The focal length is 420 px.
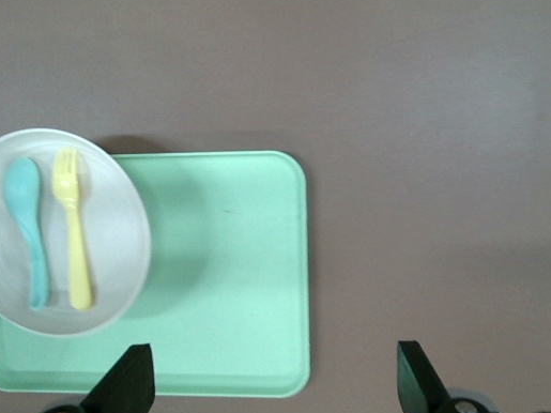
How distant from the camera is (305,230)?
42.3cm

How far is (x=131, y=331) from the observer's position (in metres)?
0.469

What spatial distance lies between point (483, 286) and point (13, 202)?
482 mm

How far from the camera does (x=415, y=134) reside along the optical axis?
0.397m

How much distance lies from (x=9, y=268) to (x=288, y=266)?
29.4 cm

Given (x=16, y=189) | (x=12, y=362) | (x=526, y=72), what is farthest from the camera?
(x=12, y=362)

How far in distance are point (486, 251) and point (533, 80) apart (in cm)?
17.2

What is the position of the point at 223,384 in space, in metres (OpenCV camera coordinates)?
(-0.057, 0.197, 0.465)

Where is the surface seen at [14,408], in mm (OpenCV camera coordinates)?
(-304, 236, 505)

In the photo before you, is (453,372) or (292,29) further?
(453,372)

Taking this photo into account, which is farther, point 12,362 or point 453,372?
point 12,362

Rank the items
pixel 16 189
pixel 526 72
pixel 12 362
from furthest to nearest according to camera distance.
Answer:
pixel 12 362 → pixel 16 189 → pixel 526 72

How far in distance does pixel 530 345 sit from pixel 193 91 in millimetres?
434

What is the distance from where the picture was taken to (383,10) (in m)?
0.384

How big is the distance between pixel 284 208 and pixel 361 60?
0.164m

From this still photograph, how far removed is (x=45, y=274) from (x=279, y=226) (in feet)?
0.817

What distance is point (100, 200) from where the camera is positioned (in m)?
0.437

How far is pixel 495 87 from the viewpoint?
0.379 metres

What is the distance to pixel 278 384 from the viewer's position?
454 mm

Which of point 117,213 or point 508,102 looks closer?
point 508,102

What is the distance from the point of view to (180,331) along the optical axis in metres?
0.461

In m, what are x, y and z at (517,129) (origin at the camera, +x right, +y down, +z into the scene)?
(0.234, -0.074, 0.383)

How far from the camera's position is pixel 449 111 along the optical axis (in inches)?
15.32
